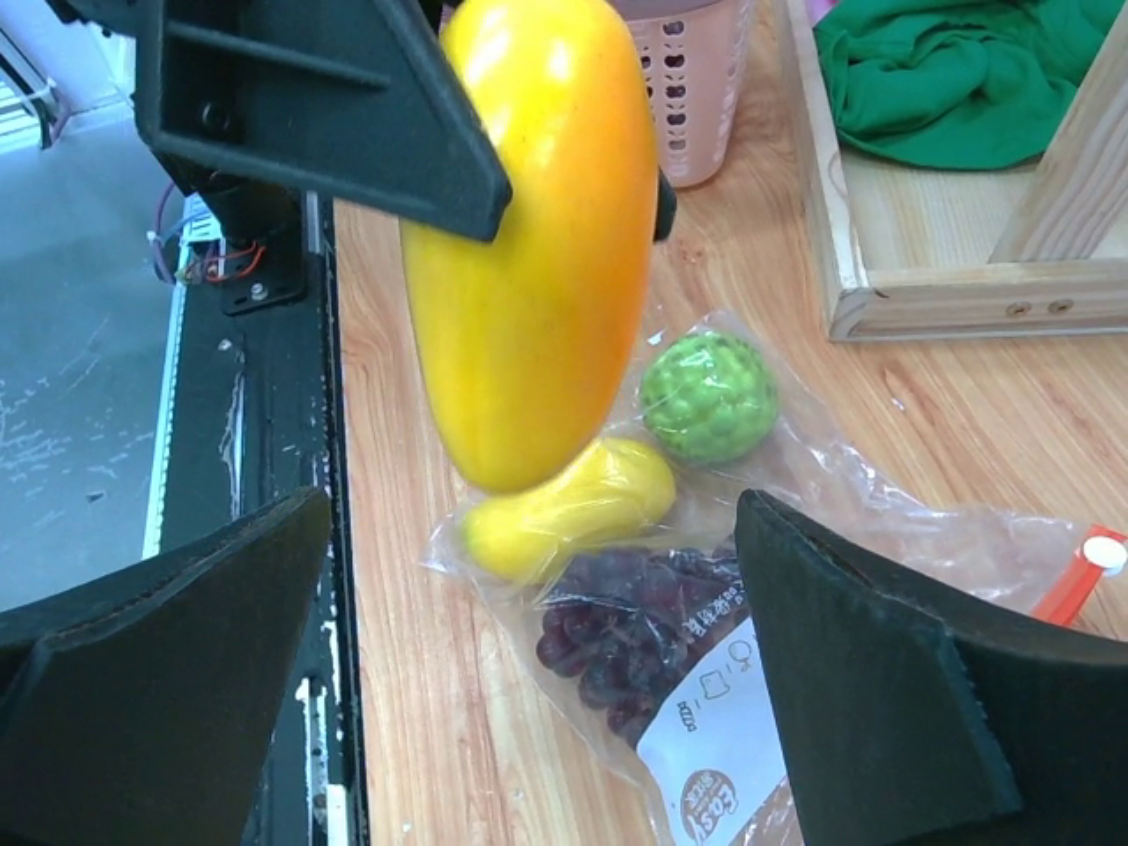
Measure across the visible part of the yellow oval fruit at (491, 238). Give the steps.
Actual size ≈ 5.6 cm
Edges: (402, 227), (650, 260)
Apparent size = √((650 - 402)² + (260 - 227)²) = 250 px
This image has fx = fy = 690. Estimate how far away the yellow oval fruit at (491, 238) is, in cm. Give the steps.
Depth = focal length × actual size / apparent size = 690 × 5.6 / 250 = 15.5 cm
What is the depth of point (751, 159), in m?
0.56
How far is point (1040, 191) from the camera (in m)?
0.36
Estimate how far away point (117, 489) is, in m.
0.48
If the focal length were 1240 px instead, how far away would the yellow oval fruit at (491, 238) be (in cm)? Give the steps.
Depth = focal length × actual size / apparent size = 1240 × 5.6 / 250 = 27.8 cm
